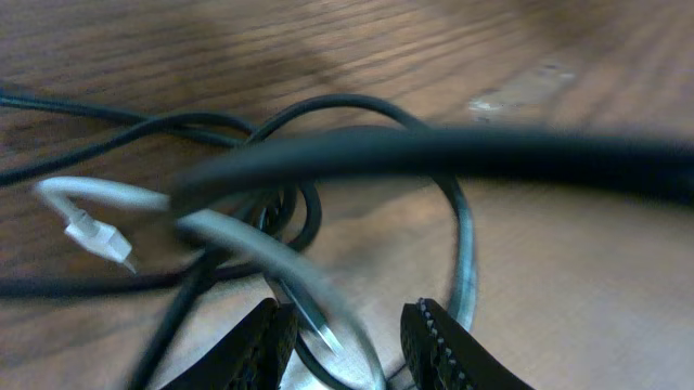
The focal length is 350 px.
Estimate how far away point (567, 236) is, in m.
0.202
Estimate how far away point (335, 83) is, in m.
0.161
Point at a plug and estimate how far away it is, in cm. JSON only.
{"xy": [98, 236], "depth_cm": 12.4}
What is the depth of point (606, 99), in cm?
22.4
